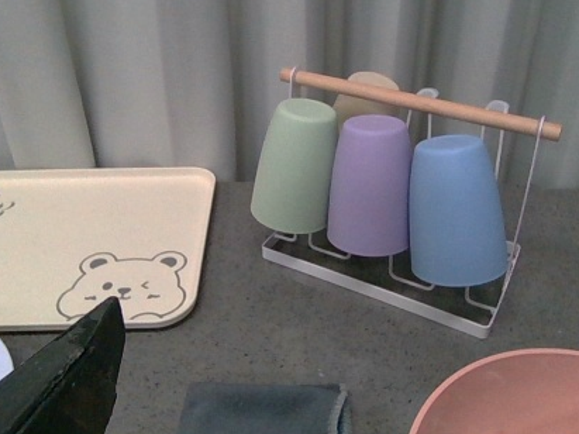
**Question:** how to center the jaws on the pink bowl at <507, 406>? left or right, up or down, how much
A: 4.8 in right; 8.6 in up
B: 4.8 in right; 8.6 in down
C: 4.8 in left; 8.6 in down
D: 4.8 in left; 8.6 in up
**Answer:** B

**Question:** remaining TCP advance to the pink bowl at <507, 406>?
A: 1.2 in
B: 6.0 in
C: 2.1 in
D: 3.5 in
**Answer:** B

